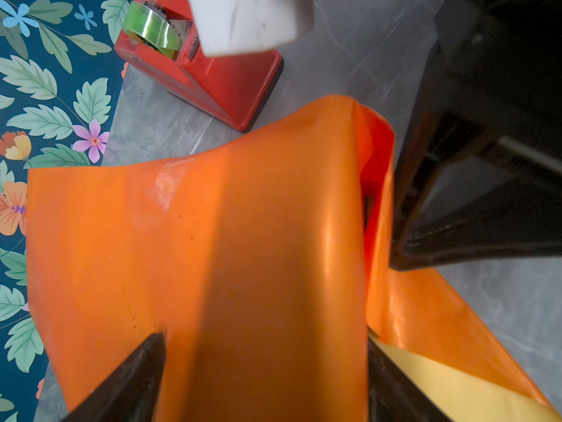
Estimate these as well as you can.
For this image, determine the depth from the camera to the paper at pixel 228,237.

approximately 8.6 cm

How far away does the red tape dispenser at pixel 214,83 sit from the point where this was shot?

approximately 15.7 cm

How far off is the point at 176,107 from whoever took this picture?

approximately 26.6 cm

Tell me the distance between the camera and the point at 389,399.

approximately 6.7 cm

